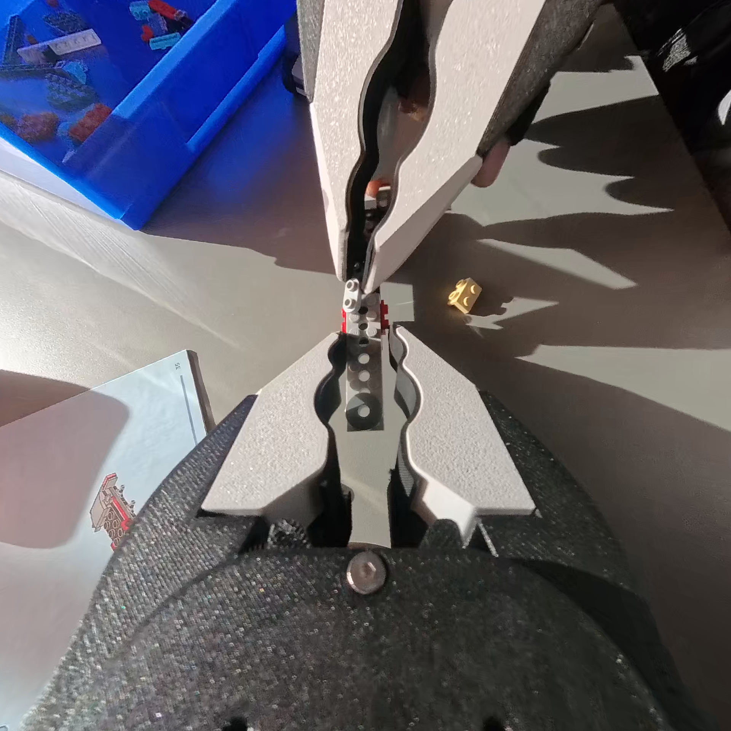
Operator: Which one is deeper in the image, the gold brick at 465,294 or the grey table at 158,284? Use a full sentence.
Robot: Ranking the grey table at 158,284 and the gold brick at 465,294 by depth, the farther comes out as the grey table.
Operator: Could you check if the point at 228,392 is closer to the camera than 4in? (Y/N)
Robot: N.
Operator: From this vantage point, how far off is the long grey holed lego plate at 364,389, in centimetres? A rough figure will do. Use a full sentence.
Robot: The distance between the lens and the long grey holed lego plate at 364,389 is 13cm.
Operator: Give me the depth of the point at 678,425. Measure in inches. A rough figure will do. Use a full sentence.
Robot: The estimated depth of the point at 678,425 from the camera is 5in.
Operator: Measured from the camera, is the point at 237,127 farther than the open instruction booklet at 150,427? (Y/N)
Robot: Y.
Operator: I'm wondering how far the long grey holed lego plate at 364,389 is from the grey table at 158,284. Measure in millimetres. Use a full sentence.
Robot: Measured in 3D, the distance from the grey table at 158,284 to the long grey holed lego plate at 364,389 is 147mm.
